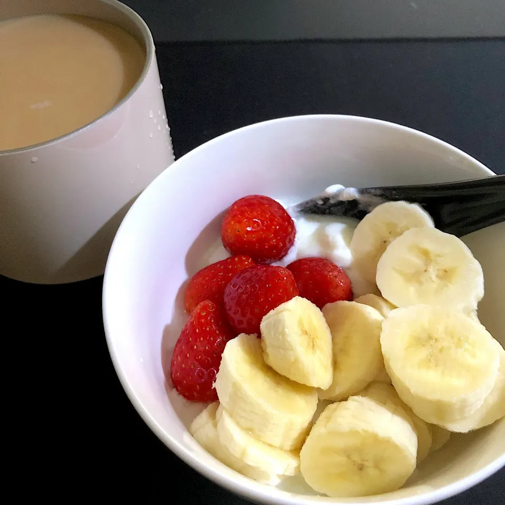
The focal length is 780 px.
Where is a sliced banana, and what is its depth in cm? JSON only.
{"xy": [439, 362], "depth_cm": 20.3}
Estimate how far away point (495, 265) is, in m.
0.230
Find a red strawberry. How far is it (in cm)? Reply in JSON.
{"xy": [200, 352], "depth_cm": 21.7}
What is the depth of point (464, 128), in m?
0.290
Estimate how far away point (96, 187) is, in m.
0.210
